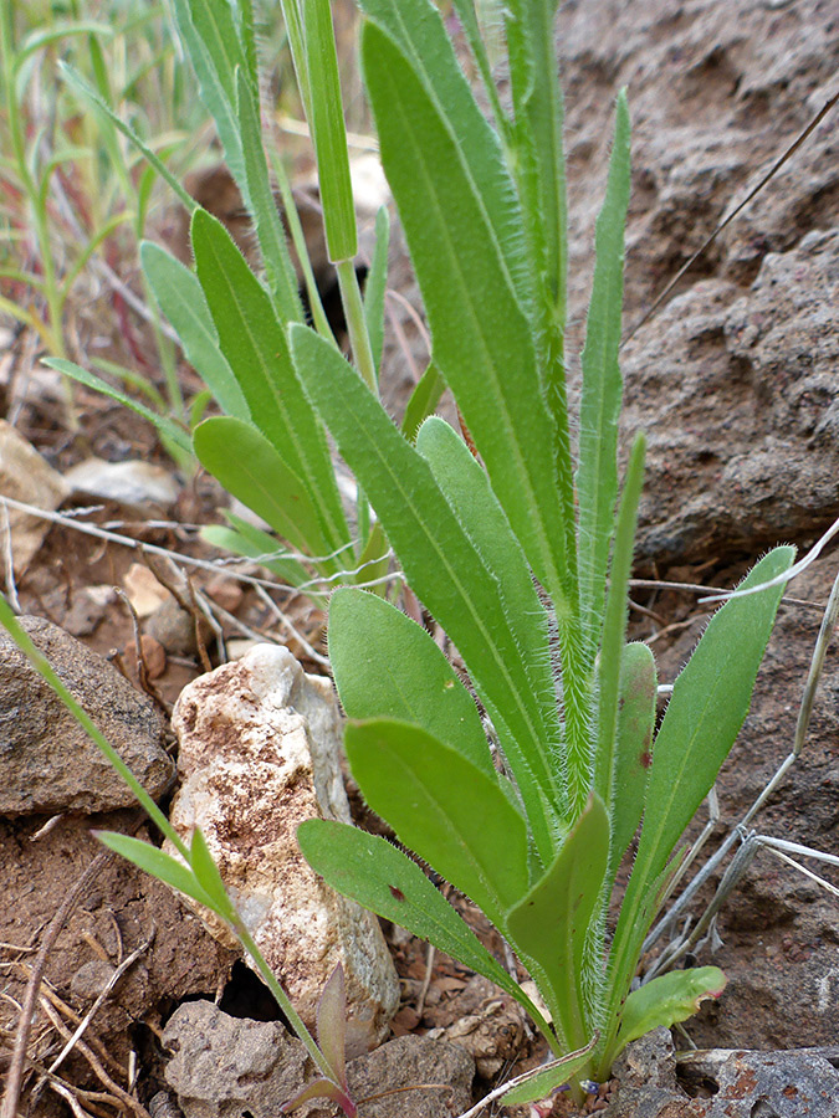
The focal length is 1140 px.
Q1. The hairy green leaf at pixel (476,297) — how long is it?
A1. About 2.9 inches

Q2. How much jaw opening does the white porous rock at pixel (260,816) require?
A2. About 1.0 inches

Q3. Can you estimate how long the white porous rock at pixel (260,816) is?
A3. About 2.5 inches

